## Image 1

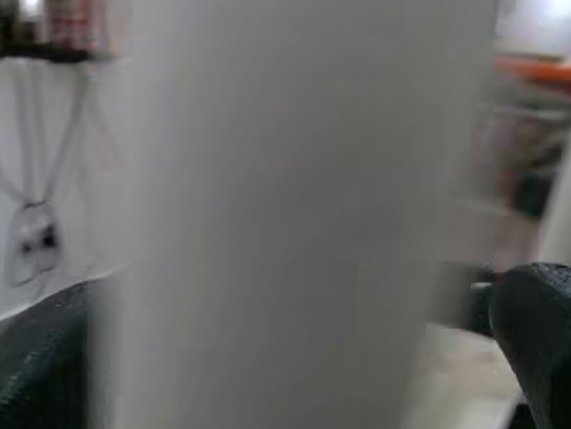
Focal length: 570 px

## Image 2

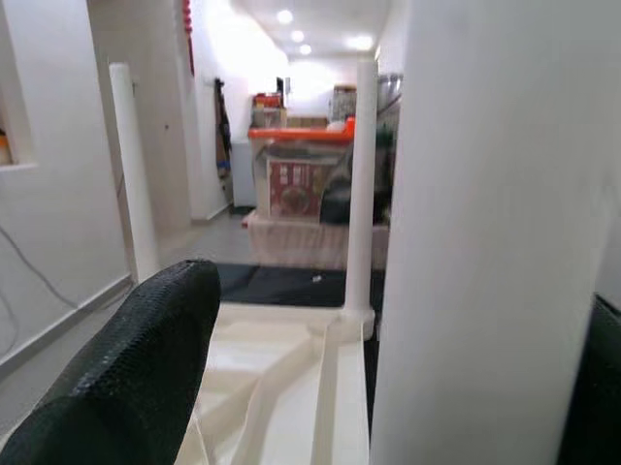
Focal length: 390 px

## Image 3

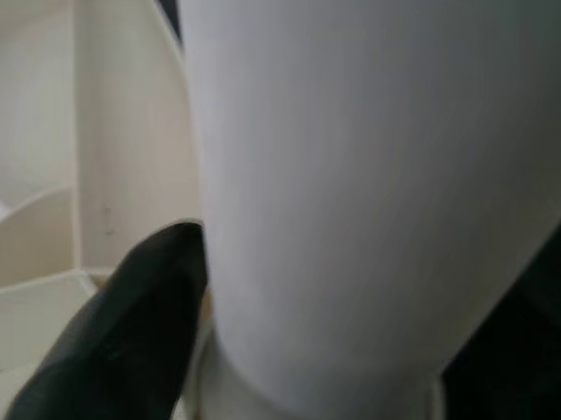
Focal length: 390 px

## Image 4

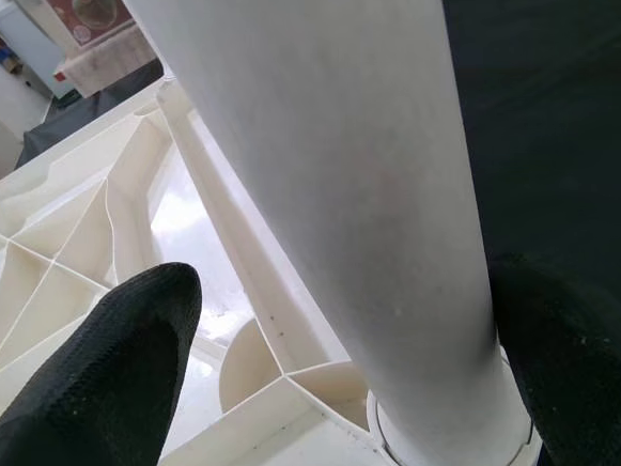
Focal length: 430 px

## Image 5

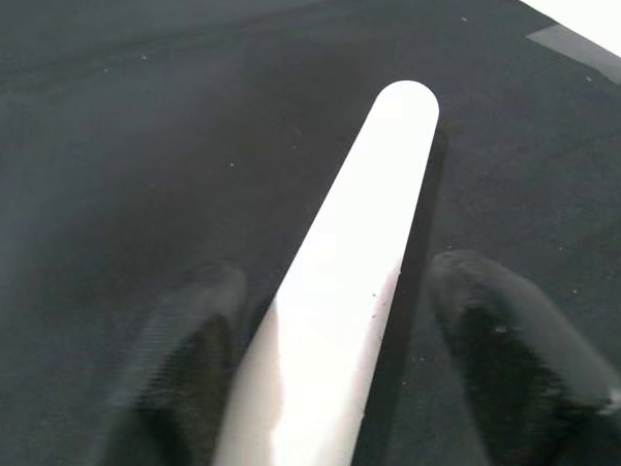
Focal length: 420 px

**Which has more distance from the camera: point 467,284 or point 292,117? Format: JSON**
{"estimate": "point 292,117"}

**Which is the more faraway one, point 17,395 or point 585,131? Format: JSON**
{"estimate": "point 585,131"}

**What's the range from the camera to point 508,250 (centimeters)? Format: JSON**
{"estimate_cm": 15.3}

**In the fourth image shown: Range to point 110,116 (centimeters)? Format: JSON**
{"estimate_cm": 41.1}

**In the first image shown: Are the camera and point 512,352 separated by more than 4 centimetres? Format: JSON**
{"estimate": true}

